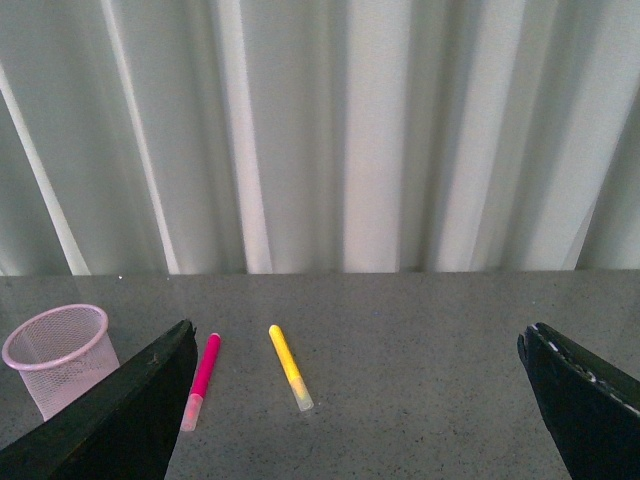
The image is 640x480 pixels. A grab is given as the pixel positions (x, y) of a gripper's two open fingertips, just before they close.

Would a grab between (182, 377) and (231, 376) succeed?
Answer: Yes

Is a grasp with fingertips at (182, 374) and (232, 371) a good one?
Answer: Yes

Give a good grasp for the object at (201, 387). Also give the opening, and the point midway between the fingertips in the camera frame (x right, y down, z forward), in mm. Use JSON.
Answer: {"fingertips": [[189, 371], [227, 370]], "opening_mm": 45, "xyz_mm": [-132, 148, 468]}

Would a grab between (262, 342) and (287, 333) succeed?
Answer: No

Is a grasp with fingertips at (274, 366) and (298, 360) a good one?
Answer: Yes

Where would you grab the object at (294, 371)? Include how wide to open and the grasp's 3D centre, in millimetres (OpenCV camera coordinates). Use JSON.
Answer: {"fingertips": [[272, 368], [301, 359]], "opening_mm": 36, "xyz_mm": [-40, 142, 474]}

